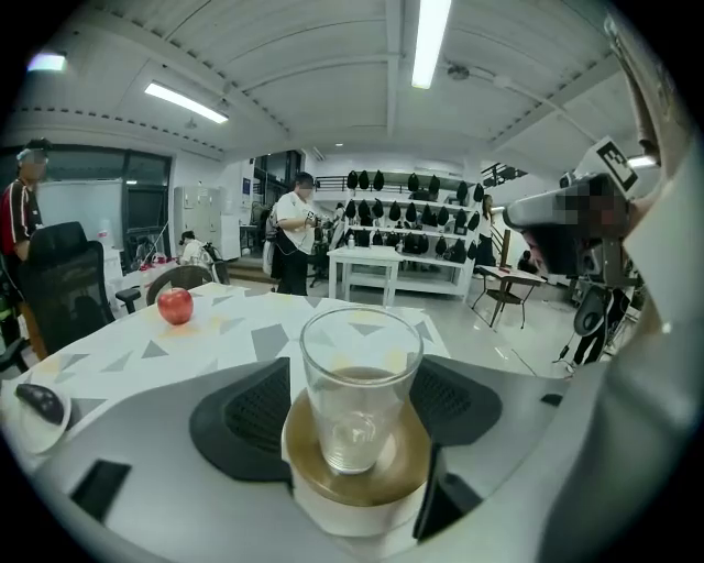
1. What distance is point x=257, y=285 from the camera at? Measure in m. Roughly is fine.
Estimated at 2.69 metres.
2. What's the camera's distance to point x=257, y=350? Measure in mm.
236 millimetres from the camera.
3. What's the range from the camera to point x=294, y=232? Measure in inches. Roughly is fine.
Somewhere near 60 inches.
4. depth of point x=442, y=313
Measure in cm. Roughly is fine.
201 centimetres.
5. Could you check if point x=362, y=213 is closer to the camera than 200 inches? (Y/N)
Y
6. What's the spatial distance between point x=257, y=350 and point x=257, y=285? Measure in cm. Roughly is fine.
It comes to 285 centimetres.
